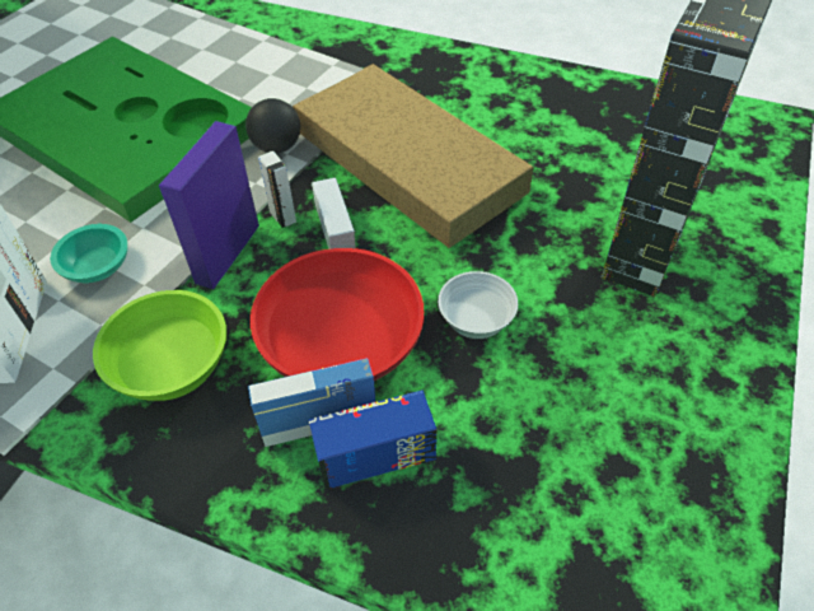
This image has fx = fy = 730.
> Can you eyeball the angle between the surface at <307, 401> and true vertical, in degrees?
0
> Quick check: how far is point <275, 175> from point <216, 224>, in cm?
5
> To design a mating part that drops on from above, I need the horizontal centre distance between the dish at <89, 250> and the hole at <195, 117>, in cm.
15
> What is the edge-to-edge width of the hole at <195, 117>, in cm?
5
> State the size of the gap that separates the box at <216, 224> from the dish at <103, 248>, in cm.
5
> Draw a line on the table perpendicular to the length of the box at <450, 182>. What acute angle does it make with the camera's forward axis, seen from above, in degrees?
48
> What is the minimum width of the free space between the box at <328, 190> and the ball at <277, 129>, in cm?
5
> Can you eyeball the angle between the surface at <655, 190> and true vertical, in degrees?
0
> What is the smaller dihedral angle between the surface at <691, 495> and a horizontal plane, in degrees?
0
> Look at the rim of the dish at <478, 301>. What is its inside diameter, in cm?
5
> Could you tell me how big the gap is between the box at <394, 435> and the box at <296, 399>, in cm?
1
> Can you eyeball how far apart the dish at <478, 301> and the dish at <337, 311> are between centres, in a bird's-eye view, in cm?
9
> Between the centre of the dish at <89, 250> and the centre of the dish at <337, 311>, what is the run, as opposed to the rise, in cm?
18
